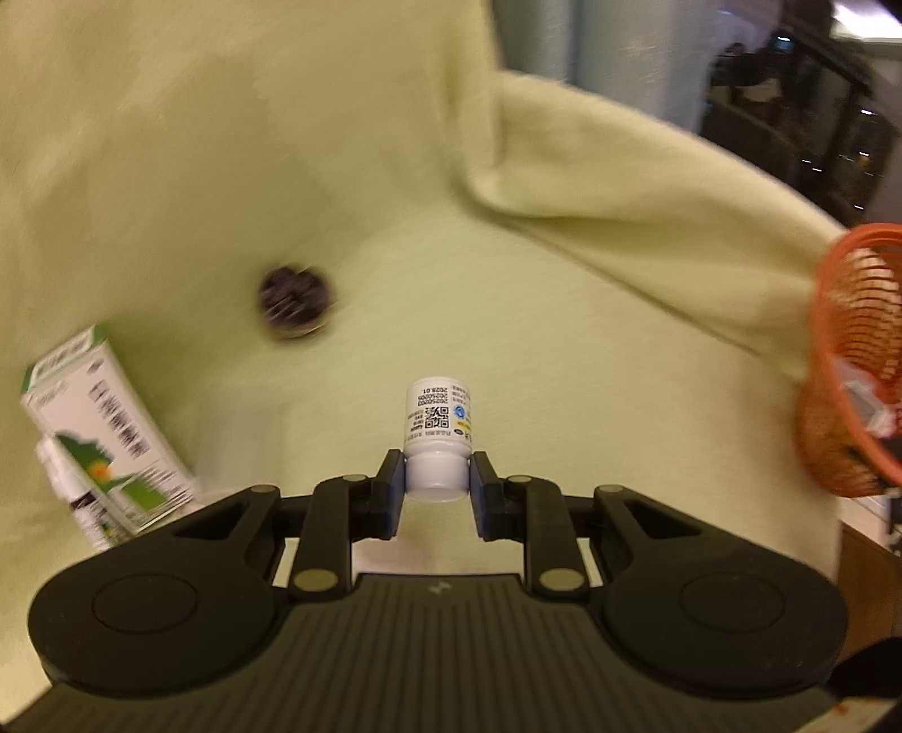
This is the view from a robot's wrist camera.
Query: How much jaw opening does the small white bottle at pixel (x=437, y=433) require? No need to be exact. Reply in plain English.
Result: The small white bottle at pixel (x=437, y=433) has a width of 2cm.
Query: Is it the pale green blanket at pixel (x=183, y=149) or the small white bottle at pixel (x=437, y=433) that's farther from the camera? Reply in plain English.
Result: In terms of distance to the camera, between the pale green blanket and the small white bottle at pixel (x=437, y=433) the larger belongs to the pale green blanket.
